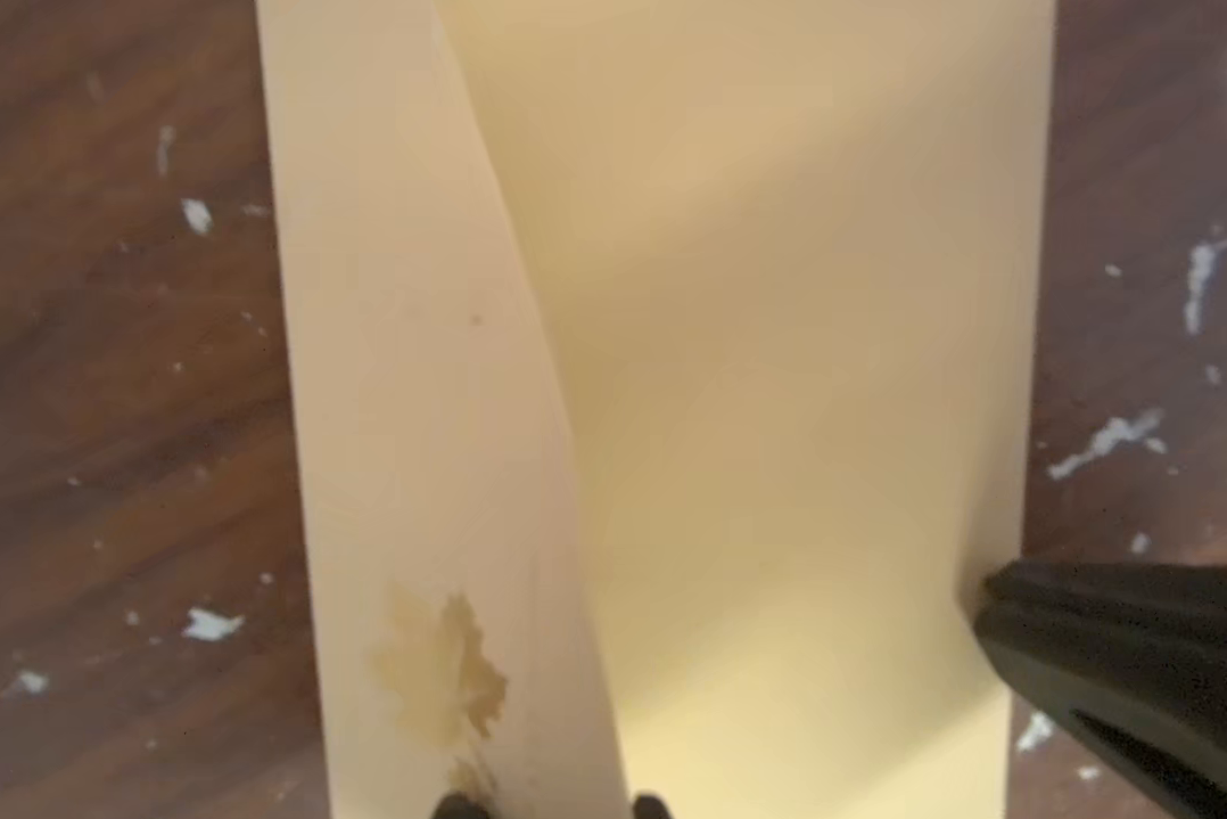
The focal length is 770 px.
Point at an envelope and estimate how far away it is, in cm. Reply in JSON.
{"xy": [658, 24], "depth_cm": 10.0}
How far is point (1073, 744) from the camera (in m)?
0.129
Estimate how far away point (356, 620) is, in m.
0.105
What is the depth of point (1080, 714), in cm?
10.2
